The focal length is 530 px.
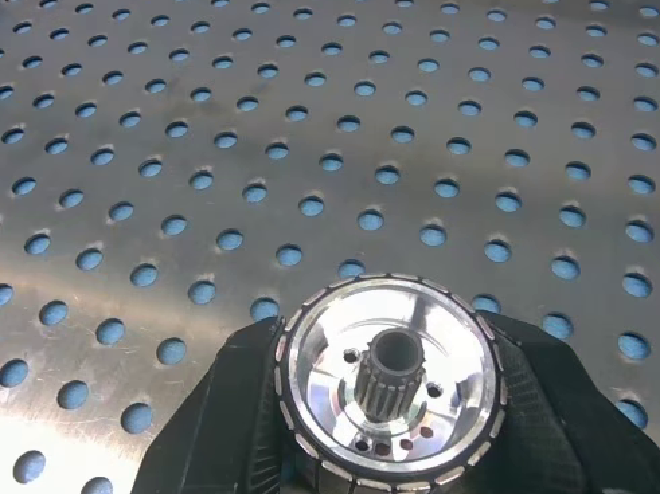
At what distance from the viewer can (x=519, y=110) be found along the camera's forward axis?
16.3 cm

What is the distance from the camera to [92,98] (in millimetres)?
171

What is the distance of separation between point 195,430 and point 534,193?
0.111 metres

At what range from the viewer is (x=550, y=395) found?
0.073 meters

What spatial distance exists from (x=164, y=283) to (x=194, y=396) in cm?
5.6

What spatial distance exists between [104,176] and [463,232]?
0.100 m

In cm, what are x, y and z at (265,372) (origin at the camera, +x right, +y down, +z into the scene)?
(-1.0, 2.0, 8.5)

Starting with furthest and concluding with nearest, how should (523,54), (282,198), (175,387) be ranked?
(523,54), (282,198), (175,387)

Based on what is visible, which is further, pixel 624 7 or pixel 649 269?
pixel 624 7

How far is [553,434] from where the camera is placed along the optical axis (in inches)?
2.71

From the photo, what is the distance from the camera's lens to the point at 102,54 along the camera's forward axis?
18.4 cm

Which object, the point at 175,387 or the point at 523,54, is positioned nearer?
the point at 175,387

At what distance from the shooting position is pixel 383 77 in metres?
0.173

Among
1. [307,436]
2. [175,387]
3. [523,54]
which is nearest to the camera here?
[307,436]

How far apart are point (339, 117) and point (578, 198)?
0.232ft

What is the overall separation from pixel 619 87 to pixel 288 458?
150 mm

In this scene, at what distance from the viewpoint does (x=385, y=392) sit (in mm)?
83

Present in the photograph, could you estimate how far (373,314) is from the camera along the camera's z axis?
0.322 ft

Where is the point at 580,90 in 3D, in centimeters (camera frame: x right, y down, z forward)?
(7.9, -4.9, 17.1)

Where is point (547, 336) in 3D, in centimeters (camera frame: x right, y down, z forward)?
(3.8, 1.5, 9.2)

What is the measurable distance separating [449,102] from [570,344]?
3.24 inches

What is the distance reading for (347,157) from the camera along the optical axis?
152mm
